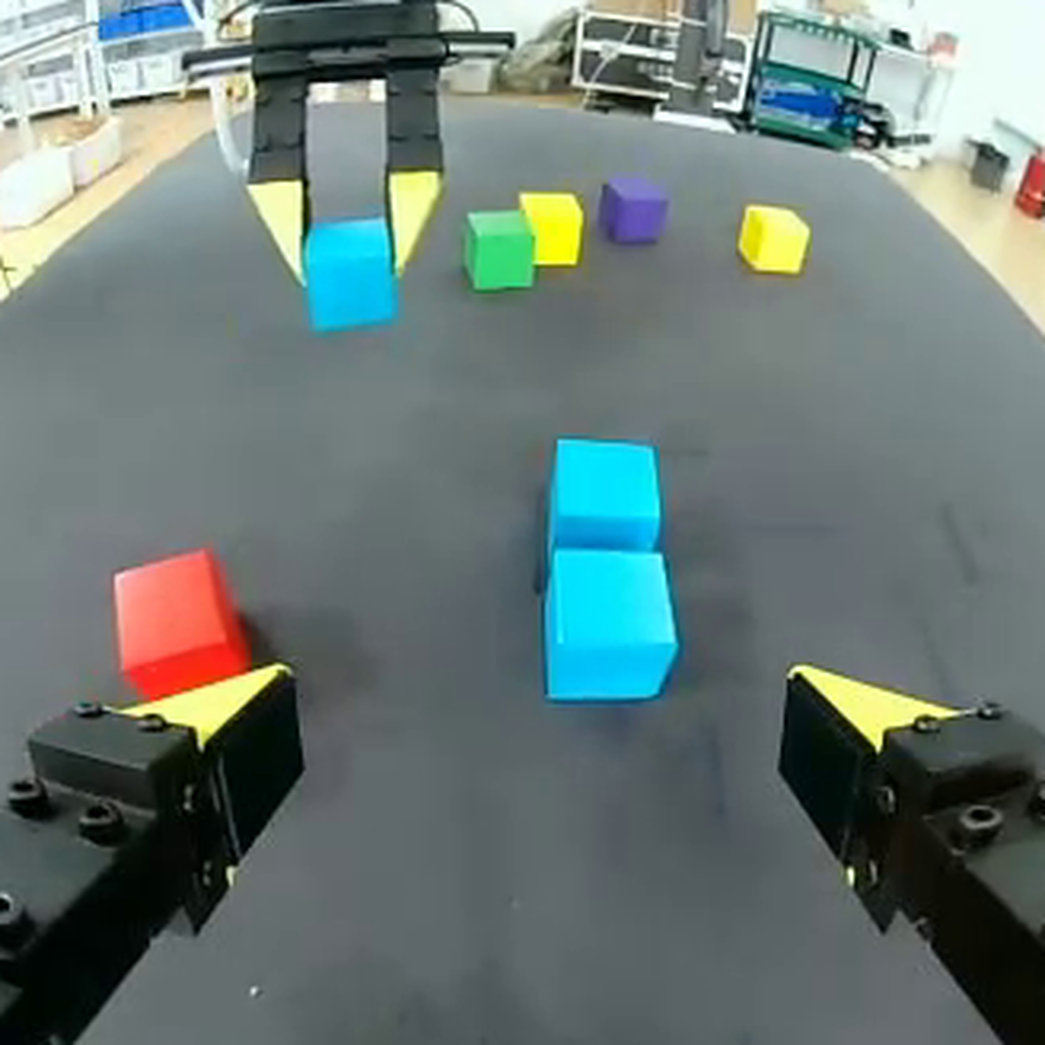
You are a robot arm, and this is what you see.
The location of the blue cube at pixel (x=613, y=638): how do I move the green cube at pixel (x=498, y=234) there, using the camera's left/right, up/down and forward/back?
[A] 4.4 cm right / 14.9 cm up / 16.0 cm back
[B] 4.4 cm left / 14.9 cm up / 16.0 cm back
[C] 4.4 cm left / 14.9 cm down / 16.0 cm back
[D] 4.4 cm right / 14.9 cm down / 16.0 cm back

D

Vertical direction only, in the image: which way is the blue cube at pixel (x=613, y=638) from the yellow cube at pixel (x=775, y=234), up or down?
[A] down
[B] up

A

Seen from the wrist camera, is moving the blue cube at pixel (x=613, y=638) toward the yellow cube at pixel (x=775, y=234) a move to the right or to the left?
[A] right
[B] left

A

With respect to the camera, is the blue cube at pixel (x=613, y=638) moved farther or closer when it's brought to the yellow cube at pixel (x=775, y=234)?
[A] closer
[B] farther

B

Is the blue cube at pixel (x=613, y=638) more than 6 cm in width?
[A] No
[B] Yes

A

